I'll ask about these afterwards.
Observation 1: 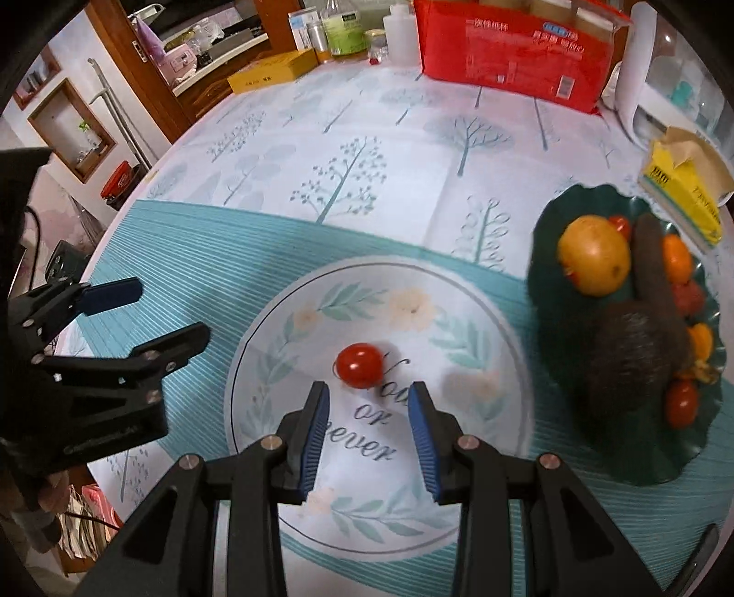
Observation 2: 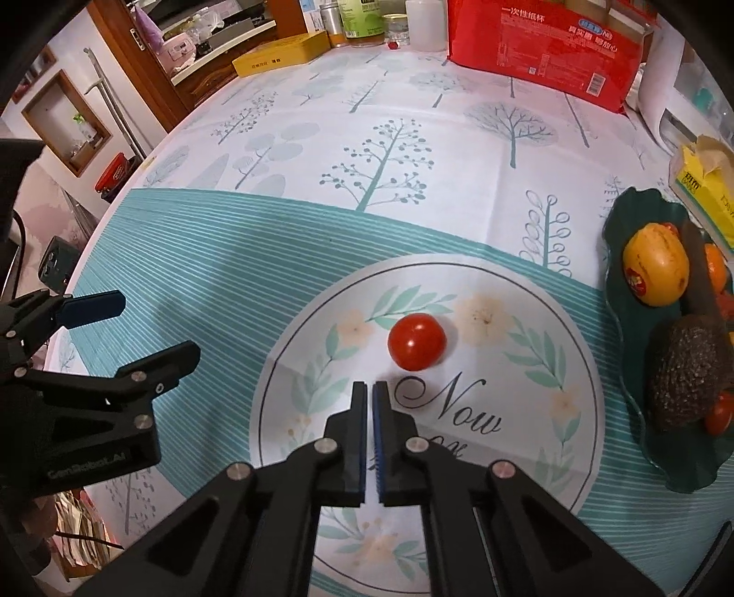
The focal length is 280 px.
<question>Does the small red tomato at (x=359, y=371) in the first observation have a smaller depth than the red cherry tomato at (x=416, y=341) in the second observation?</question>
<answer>Nope.</answer>
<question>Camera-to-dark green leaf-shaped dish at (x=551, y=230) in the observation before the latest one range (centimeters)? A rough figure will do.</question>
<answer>16</answer>
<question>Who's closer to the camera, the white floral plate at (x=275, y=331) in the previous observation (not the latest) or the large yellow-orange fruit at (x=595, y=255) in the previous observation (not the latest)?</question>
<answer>large yellow-orange fruit</answer>
